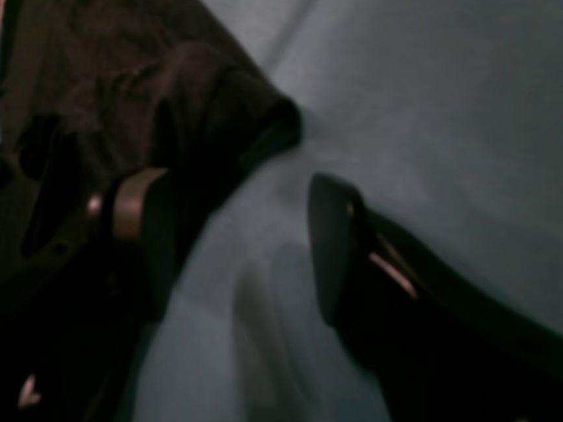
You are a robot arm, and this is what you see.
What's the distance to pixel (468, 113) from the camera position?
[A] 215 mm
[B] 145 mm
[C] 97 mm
[C] 97 mm
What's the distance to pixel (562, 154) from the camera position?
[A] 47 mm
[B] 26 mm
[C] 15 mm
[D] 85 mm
[D] 85 mm
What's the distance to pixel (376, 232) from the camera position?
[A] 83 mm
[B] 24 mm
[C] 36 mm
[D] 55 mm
[A] 83 mm
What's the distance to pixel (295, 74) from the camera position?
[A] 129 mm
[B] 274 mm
[A] 129 mm
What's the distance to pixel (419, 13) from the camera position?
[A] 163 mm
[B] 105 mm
[B] 105 mm
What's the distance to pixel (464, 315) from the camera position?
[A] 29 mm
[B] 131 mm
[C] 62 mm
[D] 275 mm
[C] 62 mm
